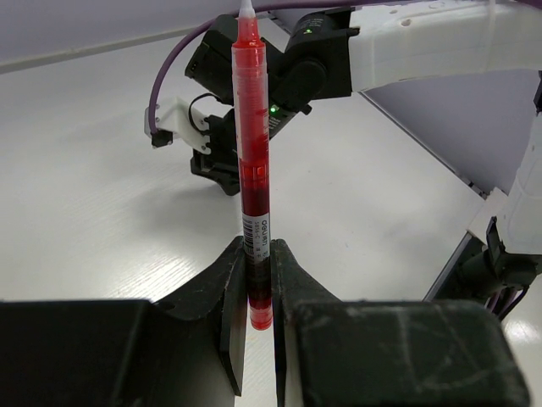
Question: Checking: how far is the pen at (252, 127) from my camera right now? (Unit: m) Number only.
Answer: 0.102

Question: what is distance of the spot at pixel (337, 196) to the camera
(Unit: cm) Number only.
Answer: 58.8

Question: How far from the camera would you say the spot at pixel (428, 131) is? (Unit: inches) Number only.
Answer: 31.1

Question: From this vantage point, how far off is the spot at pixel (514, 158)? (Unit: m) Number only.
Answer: 0.696

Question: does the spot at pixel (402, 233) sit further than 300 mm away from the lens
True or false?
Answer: true

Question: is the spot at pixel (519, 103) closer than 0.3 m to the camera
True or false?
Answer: false

